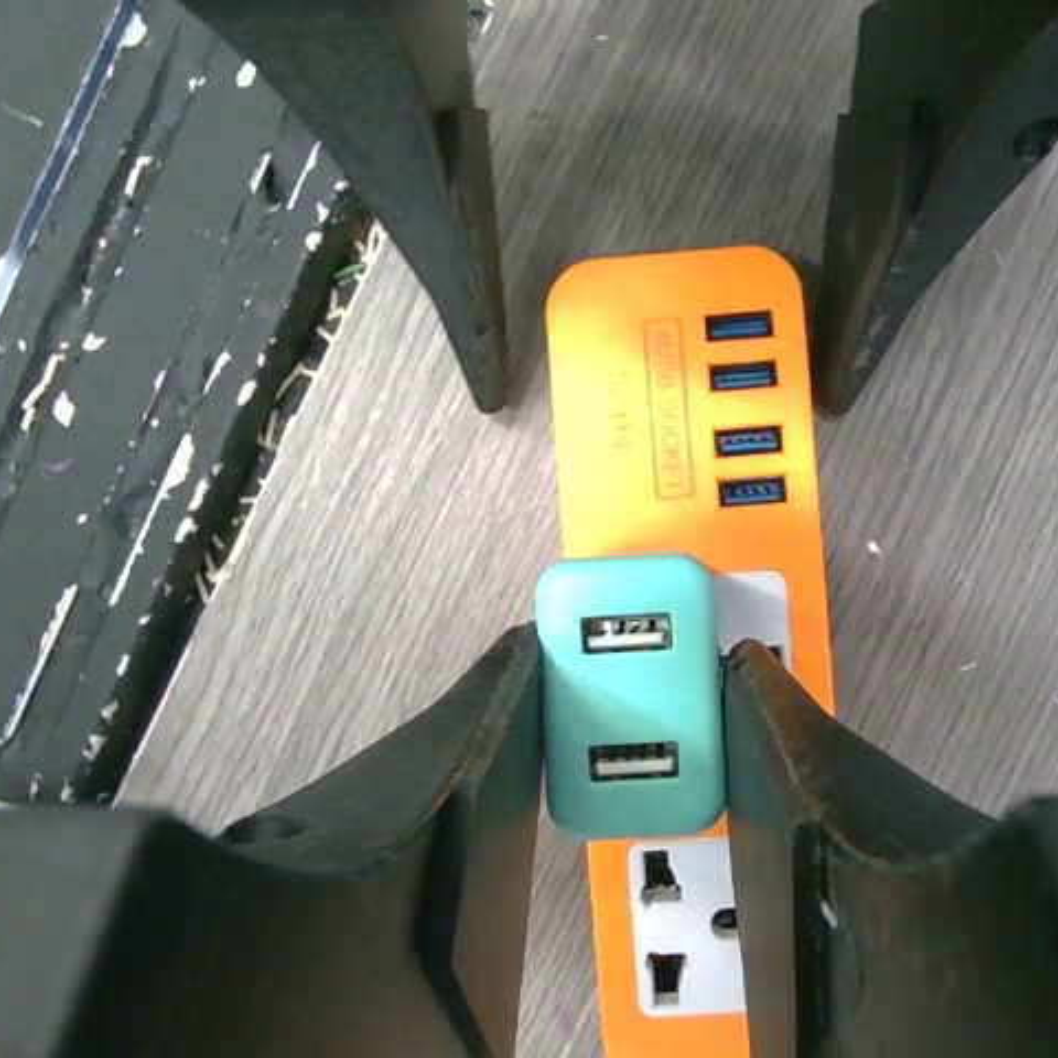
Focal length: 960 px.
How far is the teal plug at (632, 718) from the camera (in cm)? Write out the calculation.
True span ~ 4.0 cm
Opposite edges: (621, 556), (641, 835)
Span in the image = sqrt((641 - 621)**2 + (835 - 556)**2) = 280 px
Depth = focal length * true span / span in the image = 960 * 4.0 / 280 = 13.7 cm
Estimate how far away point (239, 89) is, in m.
0.21
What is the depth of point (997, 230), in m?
0.21
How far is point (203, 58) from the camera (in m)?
0.21
